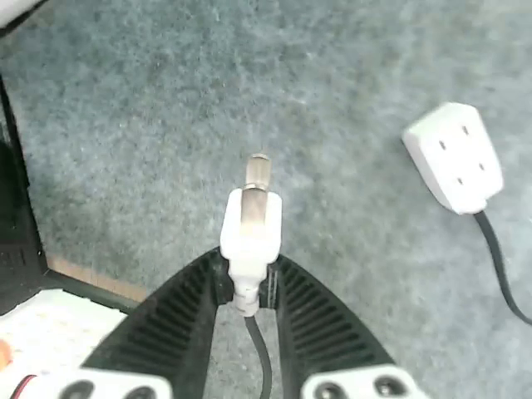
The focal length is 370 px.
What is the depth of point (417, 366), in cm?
23.8
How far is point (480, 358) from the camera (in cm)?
24.4
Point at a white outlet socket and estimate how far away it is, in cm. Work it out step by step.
Position in the image: (454, 158)
Edge pixels: (431, 111), (484, 208)
Size in the image = sqrt((484 - 431)^2 + (208 - 111)^2) = 111 px
Physical size ≈ 5.8 cm
Depth = focal length * physical size / size in the image = 370 * 5.8 / 111 = 19.3 cm
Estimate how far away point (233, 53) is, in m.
0.167
